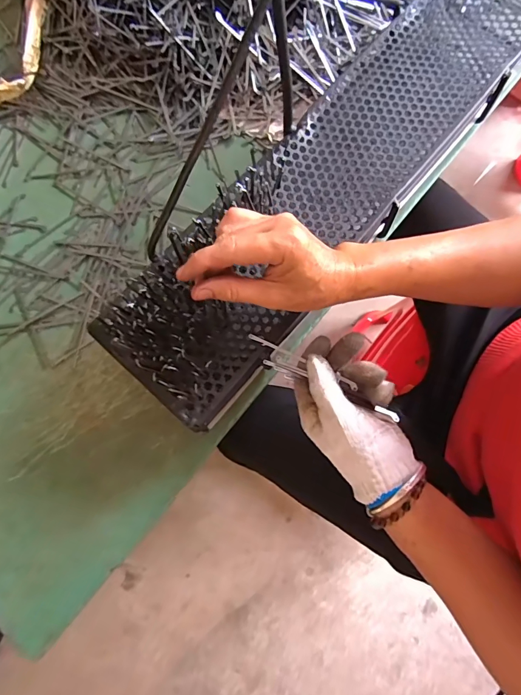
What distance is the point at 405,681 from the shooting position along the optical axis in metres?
0.94

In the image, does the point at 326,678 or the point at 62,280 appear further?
the point at 326,678

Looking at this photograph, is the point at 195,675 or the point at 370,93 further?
the point at 195,675

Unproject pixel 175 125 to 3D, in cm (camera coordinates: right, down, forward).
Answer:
(-11.1, -29.8, 50.0)

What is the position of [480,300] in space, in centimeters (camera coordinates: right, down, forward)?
(19.9, -4.4, 33.3)

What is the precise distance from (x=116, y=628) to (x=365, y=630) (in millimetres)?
585

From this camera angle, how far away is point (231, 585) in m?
1.01

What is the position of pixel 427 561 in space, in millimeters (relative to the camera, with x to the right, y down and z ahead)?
(126, 156, 297)

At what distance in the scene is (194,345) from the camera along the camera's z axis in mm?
367

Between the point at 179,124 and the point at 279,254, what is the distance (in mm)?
357

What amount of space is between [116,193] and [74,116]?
5.41 inches

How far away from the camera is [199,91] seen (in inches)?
19.71

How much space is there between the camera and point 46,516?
44.1 centimetres

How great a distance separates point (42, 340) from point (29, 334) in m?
0.02

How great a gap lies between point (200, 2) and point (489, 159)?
1.03 m

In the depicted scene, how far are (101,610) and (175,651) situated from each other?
196 mm

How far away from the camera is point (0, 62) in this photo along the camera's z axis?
0.55m

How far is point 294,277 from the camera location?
0.902 feet

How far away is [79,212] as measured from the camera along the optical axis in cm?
50.0

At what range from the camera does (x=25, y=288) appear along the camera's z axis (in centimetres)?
48.7

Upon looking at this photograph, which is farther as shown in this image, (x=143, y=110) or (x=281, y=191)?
(x=143, y=110)

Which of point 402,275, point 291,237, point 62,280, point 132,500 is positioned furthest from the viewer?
point 62,280

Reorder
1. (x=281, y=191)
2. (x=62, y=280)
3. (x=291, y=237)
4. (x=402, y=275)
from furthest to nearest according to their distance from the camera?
(x=62, y=280) → (x=281, y=191) → (x=402, y=275) → (x=291, y=237)
